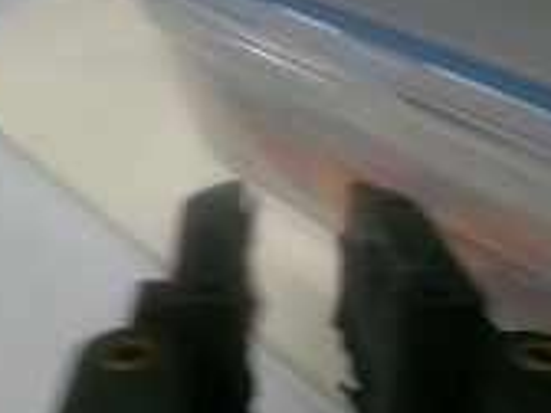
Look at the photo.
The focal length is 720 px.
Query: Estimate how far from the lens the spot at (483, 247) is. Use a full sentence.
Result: The camera depth at the spot at (483, 247) is 115 mm.
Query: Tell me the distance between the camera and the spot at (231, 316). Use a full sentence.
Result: The distance from the camera to the spot at (231, 316) is 78 mm.
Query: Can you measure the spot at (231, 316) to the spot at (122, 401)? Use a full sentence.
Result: A straight line from the spot at (231, 316) to the spot at (122, 401) would be 17 mm long.
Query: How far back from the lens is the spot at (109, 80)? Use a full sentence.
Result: The spot at (109, 80) lies at roughly 224 mm from the camera.
